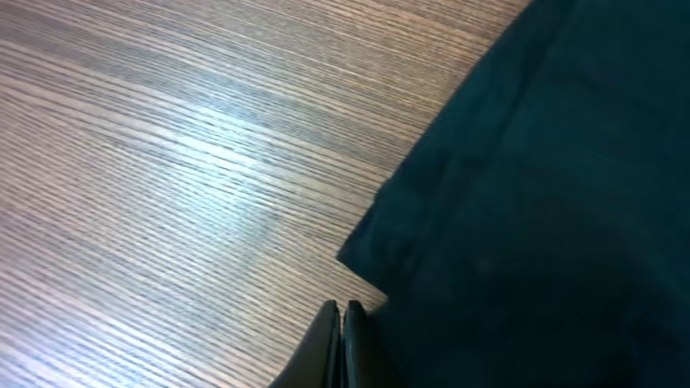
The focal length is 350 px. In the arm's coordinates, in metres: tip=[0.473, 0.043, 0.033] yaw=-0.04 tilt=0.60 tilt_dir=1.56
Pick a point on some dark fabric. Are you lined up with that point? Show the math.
Dark fabric: at (519, 241)
Going straight down, the gripper lands at: (345, 296)
Error right in the picture ≈ 0.068 m
Error up in the picture ≈ 0.022 m
Picture right, in the arm's axes = (cos(yaw), sin(yaw)) = (cos(-0.04), sin(-0.04)) = (0.999, -0.040)
Picture up, in the arm's axes = (-sin(yaw), cos(yaw)) = (0.040, 0.999)
Move = error right × picture right + error up × picture up = 0.068 × (0.999, -0.040) + 0.022 × (0.040, 0.999) = (0.069, 0.019) m
Goal = tip + move = (0.473, 0.043) + (0.069, 0.019) = (0.542, 0.062) m
Distance to move = √(0.069² + 0.019²) = 0.072 m
Lined up (within 0.02 m)? 0.072 ≥ 0.02, so no
